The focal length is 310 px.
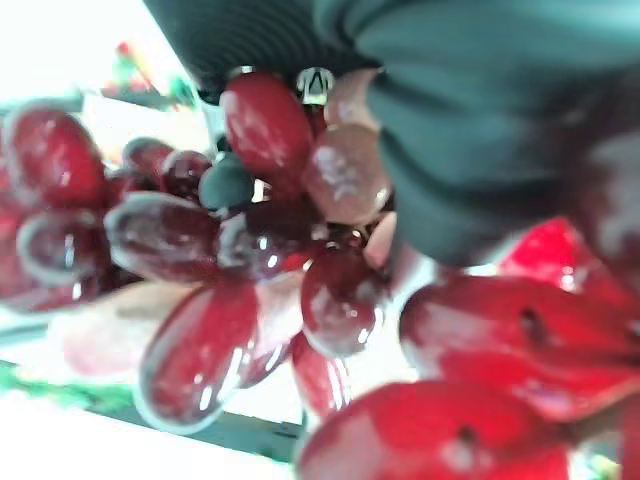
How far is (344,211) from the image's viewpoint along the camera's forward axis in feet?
0.296

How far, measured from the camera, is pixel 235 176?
3.71 inches

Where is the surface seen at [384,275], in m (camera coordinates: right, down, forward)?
(0.016, 0.005, 0.087)

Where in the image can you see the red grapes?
(201, 300)

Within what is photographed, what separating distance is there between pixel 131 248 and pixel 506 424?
9.2 cm

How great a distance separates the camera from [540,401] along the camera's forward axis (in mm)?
59

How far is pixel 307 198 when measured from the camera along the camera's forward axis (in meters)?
0.092

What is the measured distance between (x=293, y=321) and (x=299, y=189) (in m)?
0.040

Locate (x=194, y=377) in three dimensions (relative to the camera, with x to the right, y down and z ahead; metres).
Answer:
(-0.031, 0.028, 0.073)

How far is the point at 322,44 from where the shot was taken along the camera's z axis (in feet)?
0.265

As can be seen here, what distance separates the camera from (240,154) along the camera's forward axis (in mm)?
93

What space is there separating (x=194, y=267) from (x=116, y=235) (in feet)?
0.070

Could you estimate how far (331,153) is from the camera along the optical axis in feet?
0.280

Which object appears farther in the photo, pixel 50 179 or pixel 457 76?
pixel 50 179

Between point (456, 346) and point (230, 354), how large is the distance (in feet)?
0.172

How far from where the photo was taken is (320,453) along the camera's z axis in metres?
0.058

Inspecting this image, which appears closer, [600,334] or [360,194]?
[600,334]
